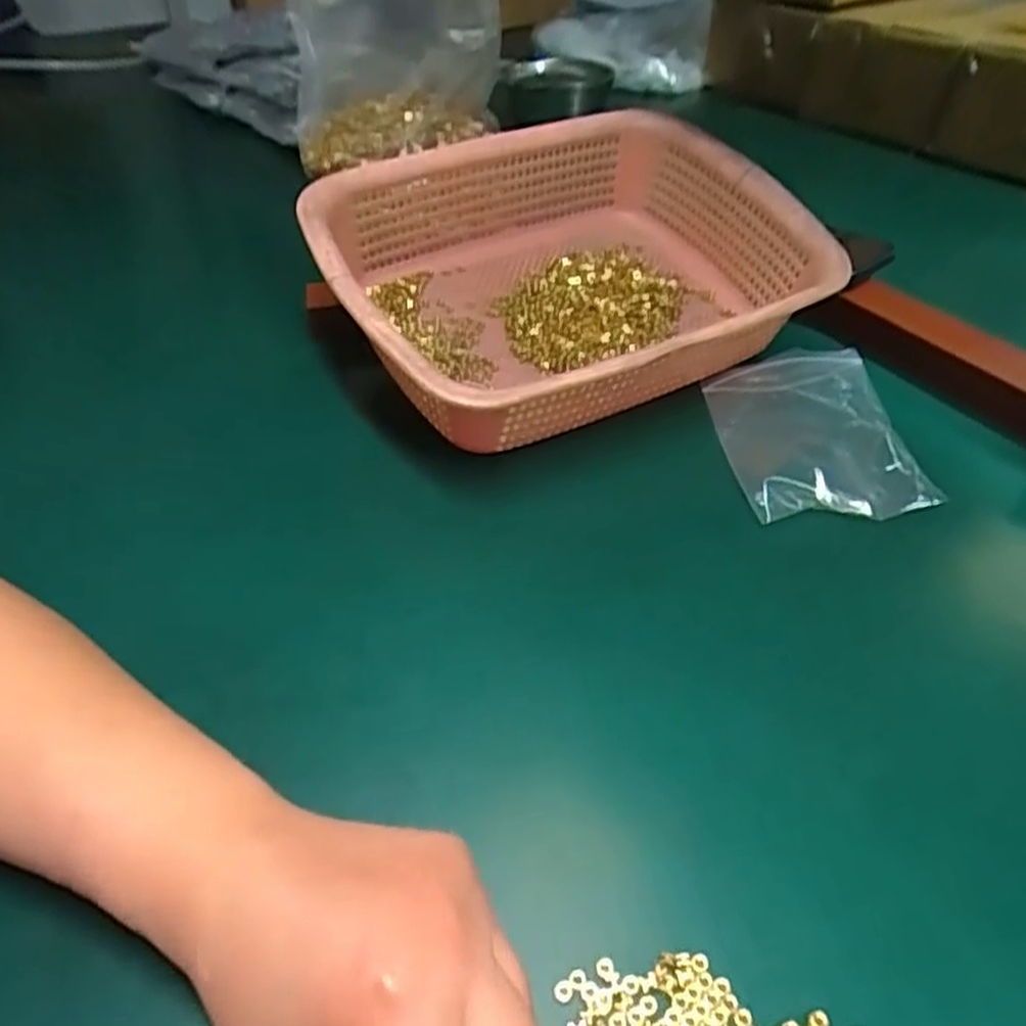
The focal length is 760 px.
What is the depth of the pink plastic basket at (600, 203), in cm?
48.9
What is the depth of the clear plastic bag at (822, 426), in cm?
43.5
